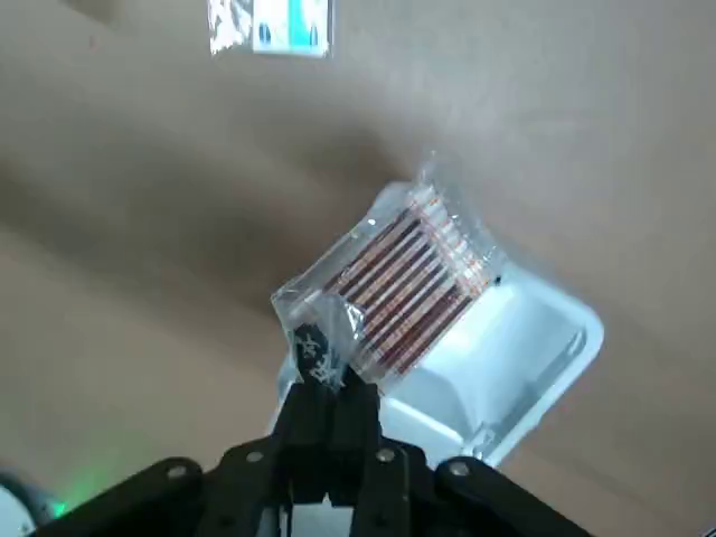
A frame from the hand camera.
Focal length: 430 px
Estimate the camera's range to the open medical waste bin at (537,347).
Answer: Depth: 349 mm.
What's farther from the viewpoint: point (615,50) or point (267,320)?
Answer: I think point (267,320).
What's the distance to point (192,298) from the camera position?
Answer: Around 378 mm.
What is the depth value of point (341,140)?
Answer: Maybe 325 mm.
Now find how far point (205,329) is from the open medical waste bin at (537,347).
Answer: Around 285 mm.
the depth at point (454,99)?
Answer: Approximately 310 mm.
